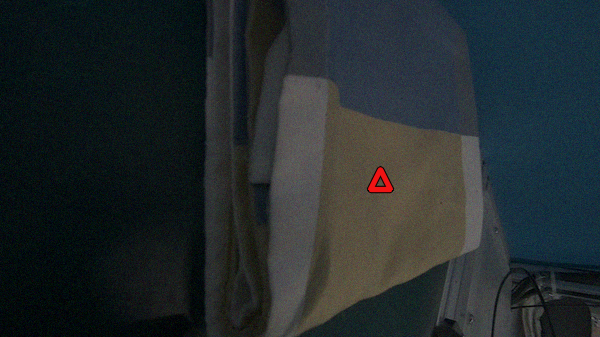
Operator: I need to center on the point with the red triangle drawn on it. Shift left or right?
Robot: right
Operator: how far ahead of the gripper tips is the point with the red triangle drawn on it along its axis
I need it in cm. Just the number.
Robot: 6.4
